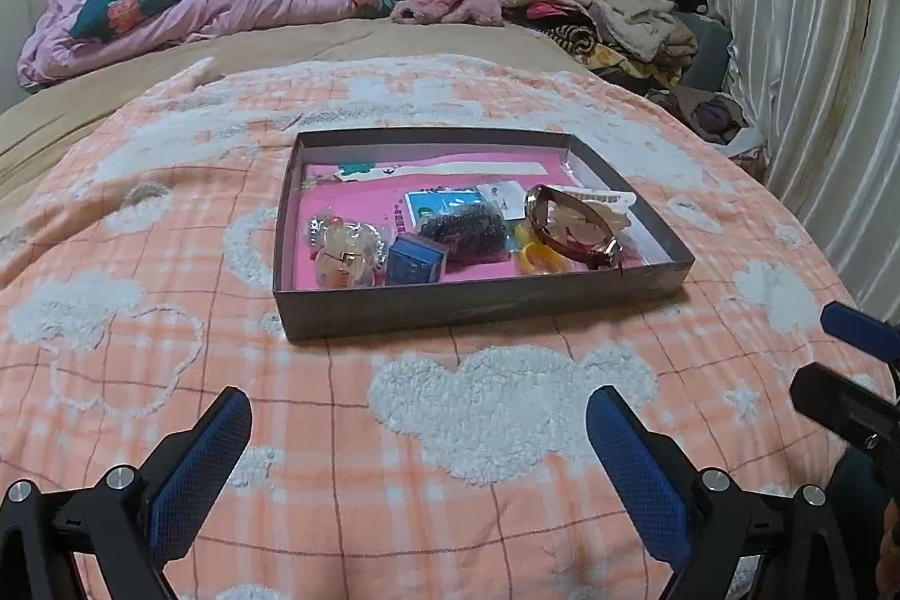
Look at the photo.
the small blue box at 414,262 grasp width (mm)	33
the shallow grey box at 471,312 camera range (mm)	250
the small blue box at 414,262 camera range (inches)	9.3
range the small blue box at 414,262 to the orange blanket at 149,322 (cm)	18.0
